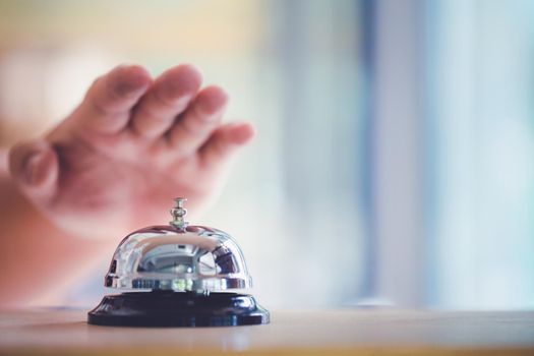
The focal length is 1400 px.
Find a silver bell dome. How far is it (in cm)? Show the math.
Location: (178, 258)
Edges: (113, 258), (244, 260)
Size in pixels = sqrt((244 - 113)^2 + (260 - 258)^2) = 131 px
Physical size: about 6.3 cm
Distance = focal length * physical size / size in pixels = 1400 * 6.3 / 131 = 67.3 cm
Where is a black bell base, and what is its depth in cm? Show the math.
Location: (177, 310)
Edges: (87, 314), (267, 310)
Size in pixels = sqrt((267 - 87)^2 + (314 - 310)^2) = 180 px
Physical size: about 8.3 cm
Distance = focal length * physical size / size in pixels = 1400 * 8.3 / 180 = 64.6 cm
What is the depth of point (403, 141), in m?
0.97
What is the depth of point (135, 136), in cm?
93.6
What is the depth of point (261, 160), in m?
0.96
